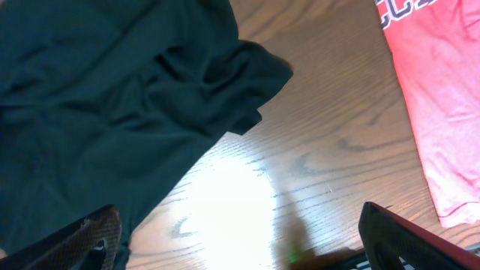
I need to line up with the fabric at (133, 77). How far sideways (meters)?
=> 0.152 meters left
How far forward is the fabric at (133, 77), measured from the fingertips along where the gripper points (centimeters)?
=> 27.8 centimeters
